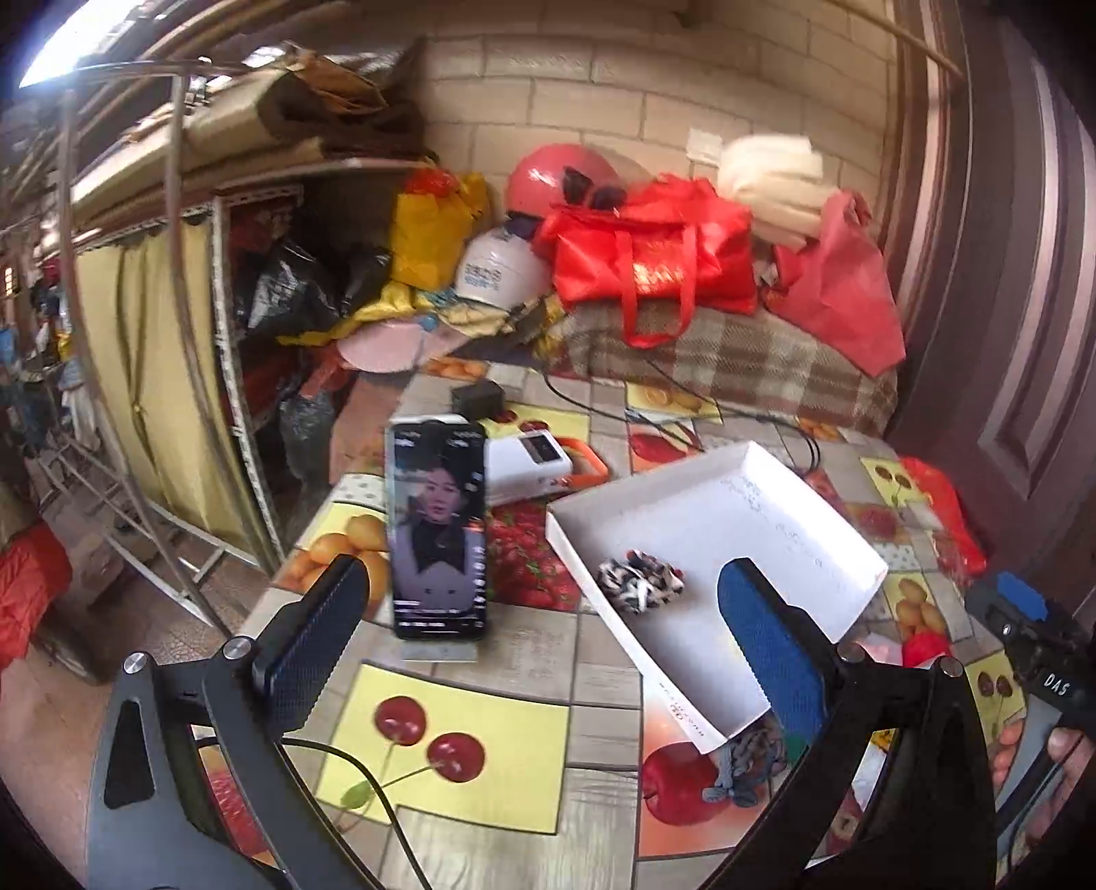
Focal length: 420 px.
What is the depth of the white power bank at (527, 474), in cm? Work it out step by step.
Physical size ≈ 7.3 cm
Opposite edges: (520, 434), (532, 498)
Size in pixels = √((532 − 520)² + (498 − 434)²) = 65 px
Depth = focal length × physical size ÷ size in pixels = 420 × 7.3 ÷ 65 = 47.2 cm
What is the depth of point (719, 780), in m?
0.20
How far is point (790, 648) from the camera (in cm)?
6.9
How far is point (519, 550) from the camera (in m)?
0.39
